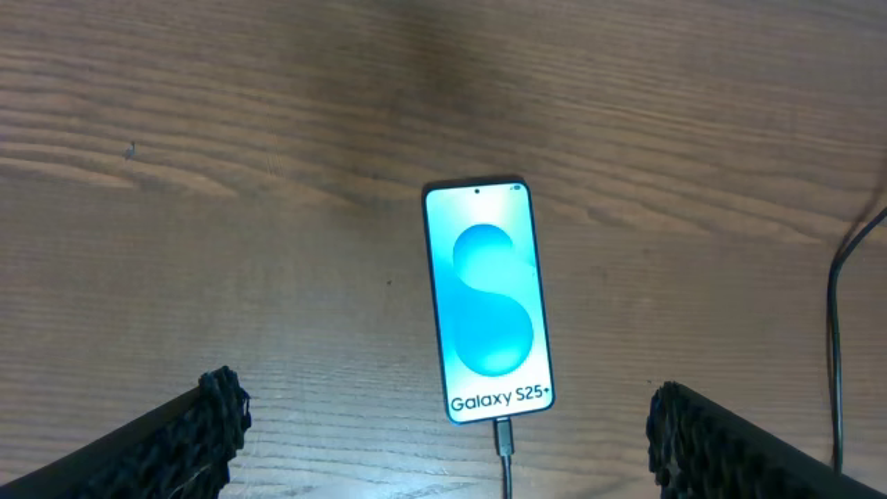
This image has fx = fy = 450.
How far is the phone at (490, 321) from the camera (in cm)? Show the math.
Actual size ≈ 16.0 cm
Endpoints: (474, 179), (502, 415)
Size in pixels = √((502 - 474)² + (415 - 179)²) = 238 px
Distance from the camera = focal length × actual size / size in pixels = 450 × 16.0 / 238 = 30.3 cm
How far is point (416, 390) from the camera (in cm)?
29.9
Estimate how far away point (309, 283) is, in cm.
29.3
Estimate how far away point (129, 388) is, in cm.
27.0
